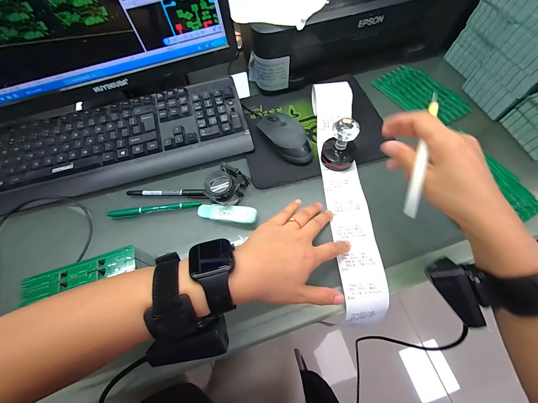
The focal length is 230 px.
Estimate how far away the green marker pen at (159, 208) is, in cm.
34.8
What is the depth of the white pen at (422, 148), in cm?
24.2
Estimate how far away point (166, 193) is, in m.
0.359
